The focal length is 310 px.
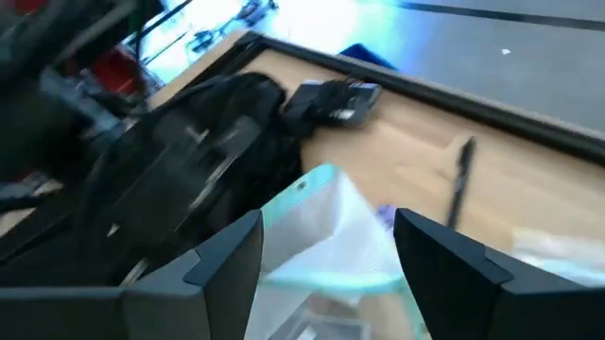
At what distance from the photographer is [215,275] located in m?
0.062

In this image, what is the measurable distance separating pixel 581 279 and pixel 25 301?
1.198ft

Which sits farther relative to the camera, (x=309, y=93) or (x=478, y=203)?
(x=309, y=93)

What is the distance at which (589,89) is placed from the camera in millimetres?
1245

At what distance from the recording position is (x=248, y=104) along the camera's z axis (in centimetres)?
45.8

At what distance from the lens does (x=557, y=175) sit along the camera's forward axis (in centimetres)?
31.9

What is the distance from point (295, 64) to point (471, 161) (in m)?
0.391

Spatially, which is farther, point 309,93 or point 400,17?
point 400,17

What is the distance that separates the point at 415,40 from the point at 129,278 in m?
1.983

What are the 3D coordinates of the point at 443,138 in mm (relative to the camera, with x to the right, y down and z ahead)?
(183, -43, 395)

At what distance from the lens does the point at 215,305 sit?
6.2 cm

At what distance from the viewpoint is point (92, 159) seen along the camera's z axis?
20.5 centimetres

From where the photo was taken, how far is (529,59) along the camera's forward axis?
1.441m

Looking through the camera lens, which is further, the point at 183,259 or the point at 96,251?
the point at 96,251

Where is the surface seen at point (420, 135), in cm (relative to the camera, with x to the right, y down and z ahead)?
(15.8, -4.8, 41.0)

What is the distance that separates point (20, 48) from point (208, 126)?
0.278 metres

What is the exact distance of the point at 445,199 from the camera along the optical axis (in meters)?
0.348
